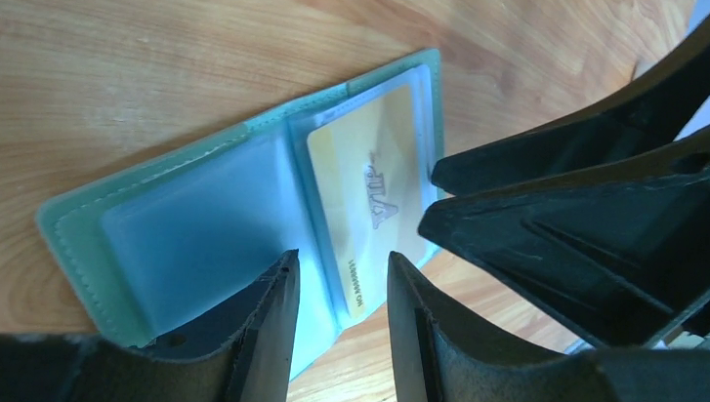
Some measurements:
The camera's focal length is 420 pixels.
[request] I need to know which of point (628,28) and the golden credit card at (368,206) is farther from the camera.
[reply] Point (628,28)
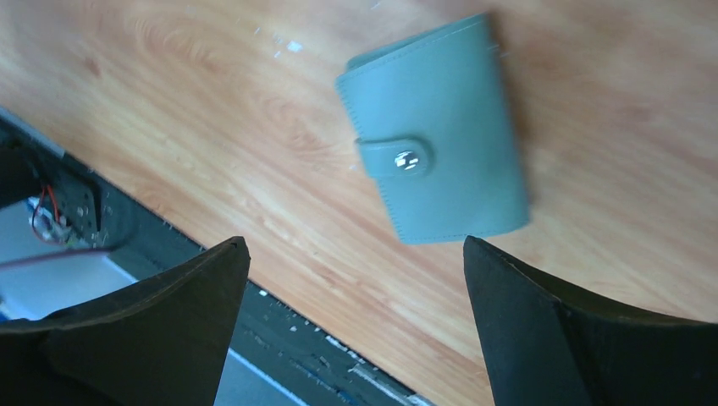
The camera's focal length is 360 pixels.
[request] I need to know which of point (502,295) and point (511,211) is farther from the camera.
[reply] Point (511,211)
